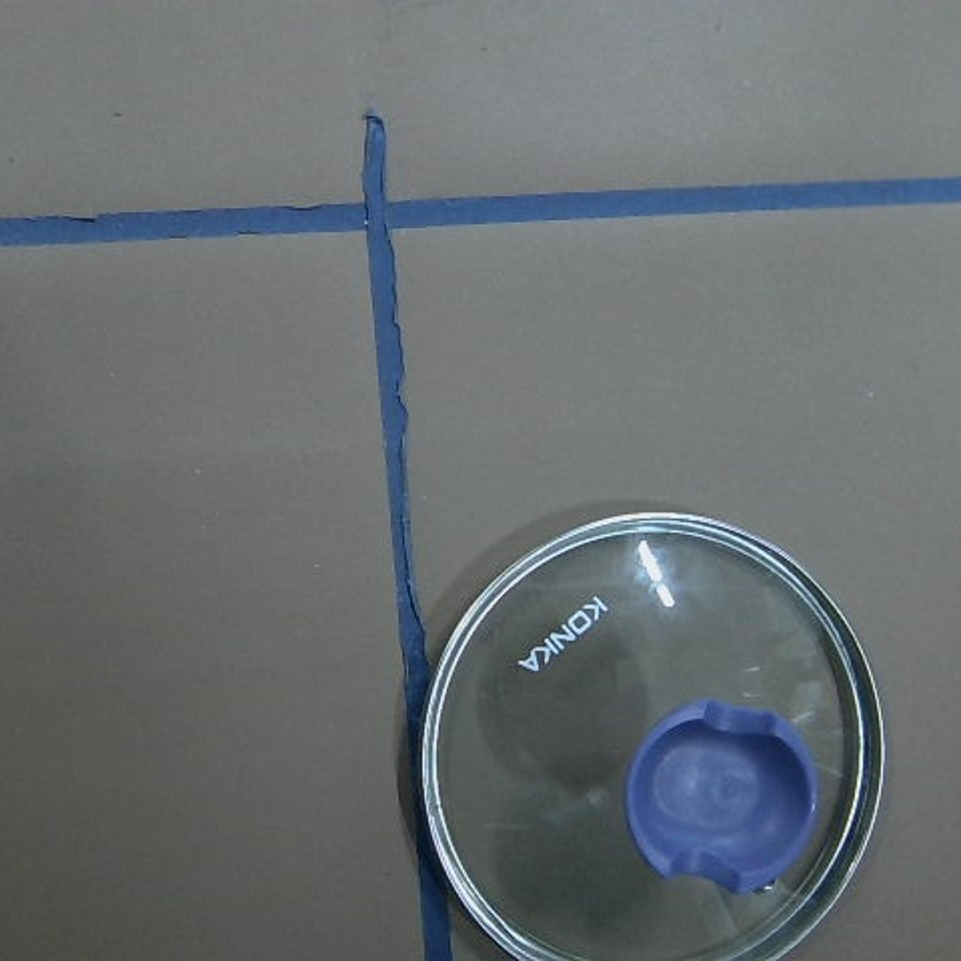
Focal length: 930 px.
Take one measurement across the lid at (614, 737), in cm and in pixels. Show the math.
Real size ~ 16.8 cm
Endpoints: (425, 737), (881, 737)
Size in the image = 881 - 425 = 456 px
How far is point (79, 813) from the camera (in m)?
0.317
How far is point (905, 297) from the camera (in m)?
0.357
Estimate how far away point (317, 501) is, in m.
0.328
